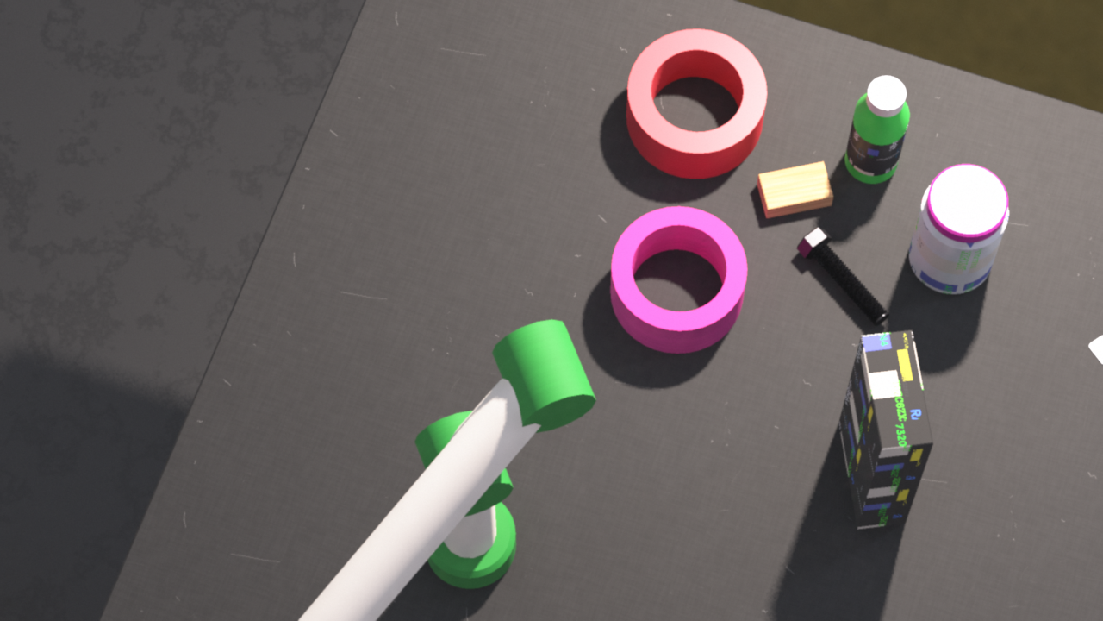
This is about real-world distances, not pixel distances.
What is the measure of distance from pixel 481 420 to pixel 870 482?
0.351m

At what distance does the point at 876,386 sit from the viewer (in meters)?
2.127

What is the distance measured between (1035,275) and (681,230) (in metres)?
0.293

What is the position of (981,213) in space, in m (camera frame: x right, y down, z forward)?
(0.336, -0.076, 2.256)

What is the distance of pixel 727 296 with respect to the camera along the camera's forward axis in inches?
90.55

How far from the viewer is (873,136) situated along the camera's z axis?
2315mm

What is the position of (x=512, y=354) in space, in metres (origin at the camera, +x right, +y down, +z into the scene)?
(-0.027, 0.030, 1.981)

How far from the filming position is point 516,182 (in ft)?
7.848

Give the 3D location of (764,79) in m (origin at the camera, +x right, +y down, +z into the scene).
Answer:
(0.175, -0.189, 2.375)

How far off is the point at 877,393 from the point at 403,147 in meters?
0.498

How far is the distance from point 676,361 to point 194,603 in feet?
1.409

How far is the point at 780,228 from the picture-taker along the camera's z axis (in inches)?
93.54

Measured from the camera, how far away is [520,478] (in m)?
2.291

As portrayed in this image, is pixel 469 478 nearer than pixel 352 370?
Yes

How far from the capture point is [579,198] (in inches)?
93.95

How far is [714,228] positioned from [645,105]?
12.2 cm

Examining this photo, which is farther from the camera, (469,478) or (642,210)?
(642,210)

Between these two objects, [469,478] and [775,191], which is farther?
[775,191]

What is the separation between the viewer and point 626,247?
2316 mm

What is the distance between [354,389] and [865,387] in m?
0.427

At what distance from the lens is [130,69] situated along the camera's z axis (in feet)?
10.701
